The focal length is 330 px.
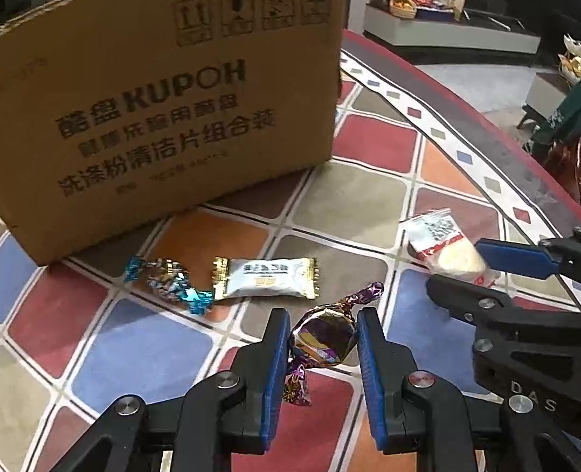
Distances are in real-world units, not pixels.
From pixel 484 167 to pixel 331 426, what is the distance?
0.237 meters

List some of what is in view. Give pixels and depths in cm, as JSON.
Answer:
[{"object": "brown cardboard box", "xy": [149, 99], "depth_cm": 14.4}, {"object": "blue twist candy", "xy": [171, 285], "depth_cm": 16.7}]

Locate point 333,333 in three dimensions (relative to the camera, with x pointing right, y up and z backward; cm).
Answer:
(1.4, -3.4, -11.1)

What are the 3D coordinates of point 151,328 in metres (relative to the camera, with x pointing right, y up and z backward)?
(-0.077, -0.050, -0.166)

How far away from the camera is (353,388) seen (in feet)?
0.479

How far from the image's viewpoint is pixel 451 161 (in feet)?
0.816

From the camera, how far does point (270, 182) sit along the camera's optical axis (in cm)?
23.3

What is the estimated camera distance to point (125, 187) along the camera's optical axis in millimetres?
176

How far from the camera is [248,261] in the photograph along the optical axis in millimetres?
184

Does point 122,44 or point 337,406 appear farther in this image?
point 337,406

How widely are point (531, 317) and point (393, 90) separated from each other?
0.960ft

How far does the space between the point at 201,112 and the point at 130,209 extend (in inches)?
2.97

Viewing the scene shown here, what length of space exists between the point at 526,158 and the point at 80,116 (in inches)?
13.73

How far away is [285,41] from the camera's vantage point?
15.1 cm

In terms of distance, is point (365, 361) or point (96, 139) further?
point (96, 139)

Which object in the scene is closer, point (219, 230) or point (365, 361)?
point (365, 361)

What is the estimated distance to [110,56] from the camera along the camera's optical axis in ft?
0.386

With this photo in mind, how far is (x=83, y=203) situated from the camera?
0.551ft
